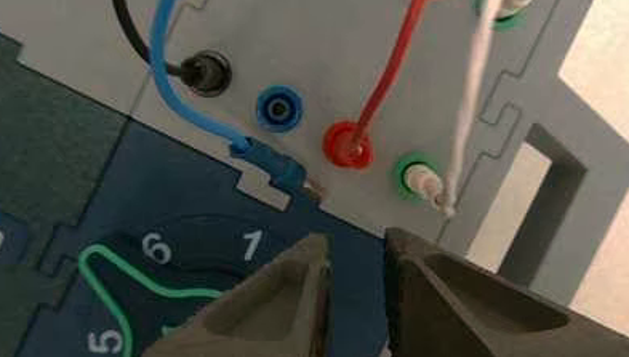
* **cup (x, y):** Cup not found
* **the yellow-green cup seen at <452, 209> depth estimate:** Yellow-green cup not visible
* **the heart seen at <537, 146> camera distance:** Not in view
